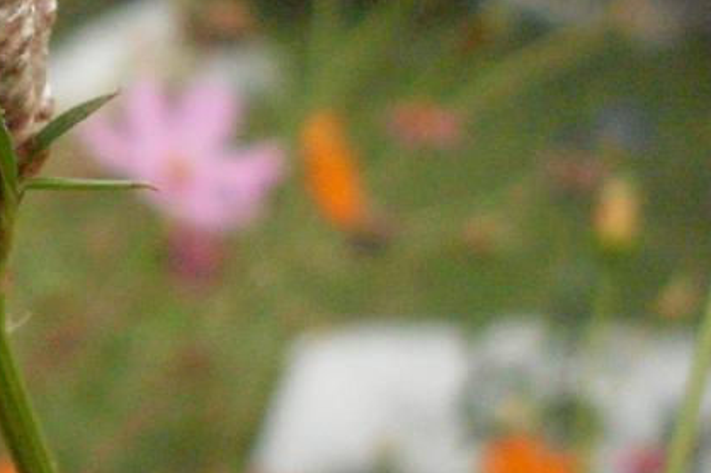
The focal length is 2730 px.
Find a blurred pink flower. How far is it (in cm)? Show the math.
Pixel: (189, 153)
Opposite edges: (108, 109), (266, 199)
Apparent size = √((266 - 108)² + (199 - 109)²) = 182 px
Real size ≈ 5.2 cm
Distance = focal length × real size / apparent size = 2730 × 5.2 / 182 = 78.0 cm
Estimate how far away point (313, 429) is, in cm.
112.7
